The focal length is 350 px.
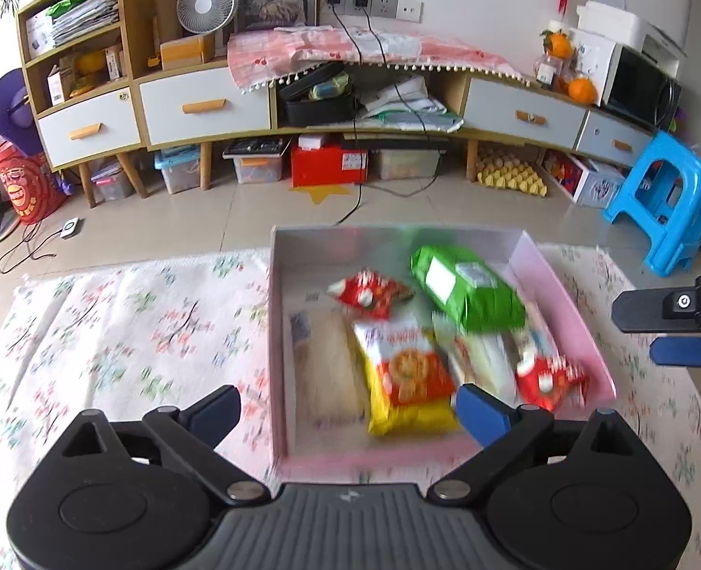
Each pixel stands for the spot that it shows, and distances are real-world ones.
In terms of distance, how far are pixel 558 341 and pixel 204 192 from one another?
1.023 meters

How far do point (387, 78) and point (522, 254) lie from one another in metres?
0.816

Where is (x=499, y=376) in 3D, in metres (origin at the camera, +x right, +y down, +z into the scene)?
(0.106, 0.064, 0.227)

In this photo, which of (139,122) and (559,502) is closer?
(559,502)

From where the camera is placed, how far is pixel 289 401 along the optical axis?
8.41 inches

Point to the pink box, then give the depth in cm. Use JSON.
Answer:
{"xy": [562, 307], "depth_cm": 26.8}

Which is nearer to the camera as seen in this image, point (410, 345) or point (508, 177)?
point (410, 345)

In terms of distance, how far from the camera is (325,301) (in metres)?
0.263

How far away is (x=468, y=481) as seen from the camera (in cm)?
6.0

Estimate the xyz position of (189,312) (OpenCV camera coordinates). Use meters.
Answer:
(-0.136, 0.022, 0.273)

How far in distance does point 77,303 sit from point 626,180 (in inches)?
60.28

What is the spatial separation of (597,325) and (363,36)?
2.852 ft

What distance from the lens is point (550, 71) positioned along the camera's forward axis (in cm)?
81.1

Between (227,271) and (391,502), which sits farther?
(227,271)

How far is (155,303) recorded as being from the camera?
27.6 centimetres

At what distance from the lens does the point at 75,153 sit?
2.507 ft

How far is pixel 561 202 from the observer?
1102 mm

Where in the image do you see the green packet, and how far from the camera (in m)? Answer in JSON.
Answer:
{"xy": [469, 288], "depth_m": 0.239}

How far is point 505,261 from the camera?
345 mm
